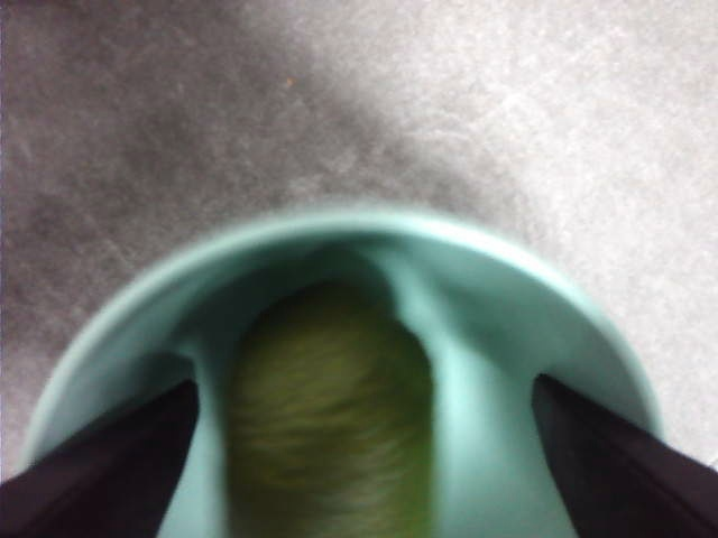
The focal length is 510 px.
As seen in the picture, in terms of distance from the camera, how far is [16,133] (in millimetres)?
132

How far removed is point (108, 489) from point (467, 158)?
0.397 ft

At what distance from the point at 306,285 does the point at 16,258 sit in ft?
0.25

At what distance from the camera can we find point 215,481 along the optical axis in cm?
12.9

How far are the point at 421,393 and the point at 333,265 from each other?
42mm

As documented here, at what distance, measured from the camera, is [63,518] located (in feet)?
0.25

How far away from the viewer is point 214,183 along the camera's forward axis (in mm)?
141

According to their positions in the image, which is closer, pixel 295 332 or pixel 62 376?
pixel 295 332

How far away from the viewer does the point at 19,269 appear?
134 mm

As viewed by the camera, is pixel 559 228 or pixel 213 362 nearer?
pixel 213 362

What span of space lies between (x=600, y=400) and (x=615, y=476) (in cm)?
2.4

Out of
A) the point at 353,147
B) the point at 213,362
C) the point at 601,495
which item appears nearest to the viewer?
the point at 601,495

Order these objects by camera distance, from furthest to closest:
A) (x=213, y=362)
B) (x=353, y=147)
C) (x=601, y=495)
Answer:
(x=353, y=147) > (x=213, y=362) > (x=601, y=495)

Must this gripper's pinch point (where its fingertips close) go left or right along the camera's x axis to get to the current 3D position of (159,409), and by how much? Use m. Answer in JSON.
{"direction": "left", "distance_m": 0.044}

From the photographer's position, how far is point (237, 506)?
4.19 inches

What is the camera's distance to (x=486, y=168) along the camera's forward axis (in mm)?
153

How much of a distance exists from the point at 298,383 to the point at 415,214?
6.6 cm

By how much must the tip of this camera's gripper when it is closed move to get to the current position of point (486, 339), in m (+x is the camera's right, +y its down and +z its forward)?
(0.031, -0.011, 0.015)

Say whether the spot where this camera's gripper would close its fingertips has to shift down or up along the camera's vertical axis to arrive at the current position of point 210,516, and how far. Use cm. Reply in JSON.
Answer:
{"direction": "down", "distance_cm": 3.4}

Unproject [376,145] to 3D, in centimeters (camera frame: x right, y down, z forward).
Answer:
(0.3, -3.6, 14.7)

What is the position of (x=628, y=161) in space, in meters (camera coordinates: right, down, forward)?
(0.082, -0.034, 0.161)

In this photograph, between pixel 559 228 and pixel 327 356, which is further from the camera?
pixel 559 228

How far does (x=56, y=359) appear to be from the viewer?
138 millimetres

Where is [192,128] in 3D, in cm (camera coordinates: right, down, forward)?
(-4.7, -3.8, 13.9)

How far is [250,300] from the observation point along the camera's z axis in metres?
0.13

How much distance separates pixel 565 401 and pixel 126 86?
13.2cm

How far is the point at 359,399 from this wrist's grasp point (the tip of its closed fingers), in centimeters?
2.2
